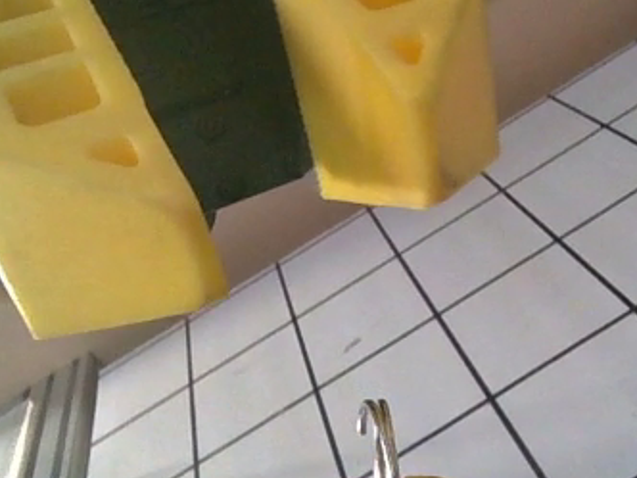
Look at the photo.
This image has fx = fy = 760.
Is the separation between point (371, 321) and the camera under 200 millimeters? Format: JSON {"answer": false}
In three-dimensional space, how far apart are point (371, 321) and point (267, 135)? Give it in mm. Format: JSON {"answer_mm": 412}
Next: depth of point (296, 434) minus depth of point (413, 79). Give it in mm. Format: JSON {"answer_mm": 414}
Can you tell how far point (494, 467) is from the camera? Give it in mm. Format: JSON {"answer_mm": 399}
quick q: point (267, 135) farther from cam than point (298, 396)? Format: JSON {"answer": false}
